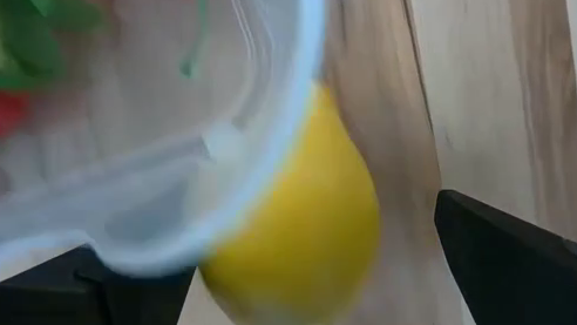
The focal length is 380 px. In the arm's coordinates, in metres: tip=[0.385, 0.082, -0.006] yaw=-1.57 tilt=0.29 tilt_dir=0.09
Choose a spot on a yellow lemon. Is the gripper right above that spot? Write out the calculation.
Yellow lemon: at (285, 272)
Spot straight below the gripper: (330, 209)
Gap right in the image ≈ -0.012 m
Gap up in the image ≈ -0.009 m
Image right, in the arm's axes = (cos(yaw), sin(yaw)) = (cos(-1.57), sin(-1.57)) = (0.001, -1.000)
Image up, in the arm's axes = (-sin(yaw), cos(yaw)) = (1.000, 0.001)
Move = gap right × image right + gap up × image up = -0.012 × (0.001, -1.000) + (-0.009) × (1.000, 0.001) = (-0.009, 0.012) m
Goal = tip + move = (0.385, 0.082) + (-0.009, 0.012) = (0.376, 0.094) m
Length of the move = √((-0.009)² + 0.012²) = 0.015 m
Lined up (within 0.02 m)? 0.015 < 0.02, so yes
